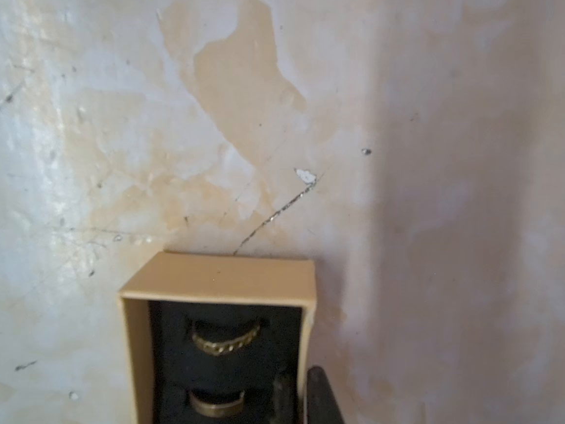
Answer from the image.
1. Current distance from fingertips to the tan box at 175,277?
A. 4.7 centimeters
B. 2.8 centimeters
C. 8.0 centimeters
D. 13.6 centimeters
A
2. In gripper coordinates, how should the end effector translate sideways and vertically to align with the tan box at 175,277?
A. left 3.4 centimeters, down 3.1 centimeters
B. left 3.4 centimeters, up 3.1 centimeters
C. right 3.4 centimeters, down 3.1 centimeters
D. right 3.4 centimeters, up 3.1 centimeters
B
